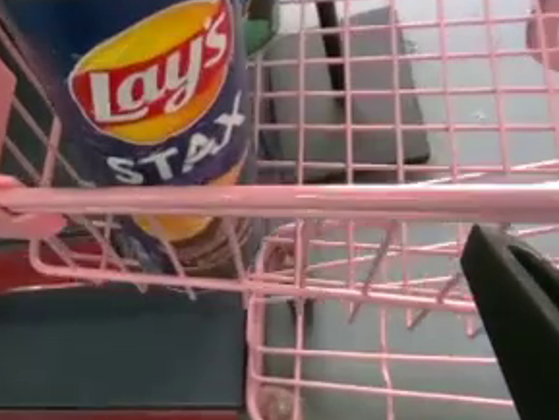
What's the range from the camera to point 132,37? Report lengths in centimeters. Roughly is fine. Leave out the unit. 15
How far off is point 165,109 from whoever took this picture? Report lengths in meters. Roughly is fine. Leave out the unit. 0.17
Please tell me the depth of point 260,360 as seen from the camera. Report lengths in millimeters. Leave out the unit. 775
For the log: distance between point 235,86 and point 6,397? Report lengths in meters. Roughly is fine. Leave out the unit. 0.76
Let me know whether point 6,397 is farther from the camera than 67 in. No
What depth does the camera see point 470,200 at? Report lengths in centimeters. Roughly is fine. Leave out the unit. 17
